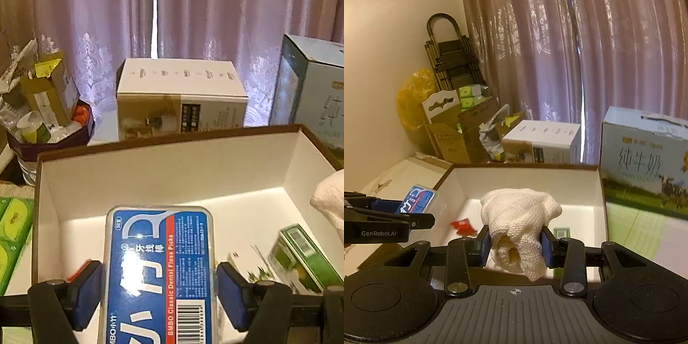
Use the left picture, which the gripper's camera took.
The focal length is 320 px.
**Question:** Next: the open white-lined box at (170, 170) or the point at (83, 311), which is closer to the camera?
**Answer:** The point at (83, 311).

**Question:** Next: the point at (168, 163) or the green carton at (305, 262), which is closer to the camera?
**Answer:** The green carton at (305, 262).

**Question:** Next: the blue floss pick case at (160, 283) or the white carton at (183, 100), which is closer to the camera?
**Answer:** The blue floss pick case.

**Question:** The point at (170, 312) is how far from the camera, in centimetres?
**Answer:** 13.1 cm.

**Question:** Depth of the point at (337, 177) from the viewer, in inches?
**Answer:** 7.0 in.

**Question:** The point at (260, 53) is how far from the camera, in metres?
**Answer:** 1.342 m.

